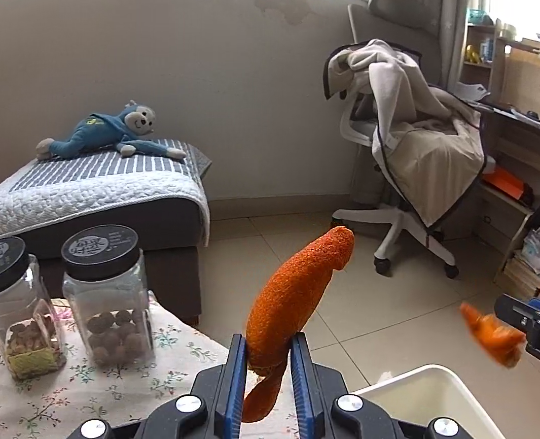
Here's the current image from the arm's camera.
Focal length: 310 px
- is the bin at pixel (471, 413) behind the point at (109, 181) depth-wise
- No
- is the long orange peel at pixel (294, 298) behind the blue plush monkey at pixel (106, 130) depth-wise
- No
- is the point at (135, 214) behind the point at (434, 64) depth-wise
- No
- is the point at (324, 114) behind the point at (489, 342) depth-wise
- Yes
